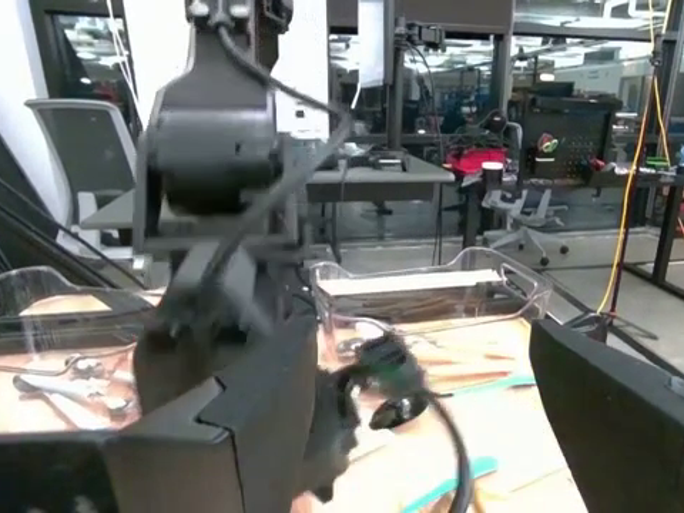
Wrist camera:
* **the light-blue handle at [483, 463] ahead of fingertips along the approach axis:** 22 cm.
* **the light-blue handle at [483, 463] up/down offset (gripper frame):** 26 cm down.
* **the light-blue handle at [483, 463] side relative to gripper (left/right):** Right.
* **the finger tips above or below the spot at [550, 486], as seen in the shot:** Above.
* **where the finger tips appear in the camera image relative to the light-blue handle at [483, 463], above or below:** Above.
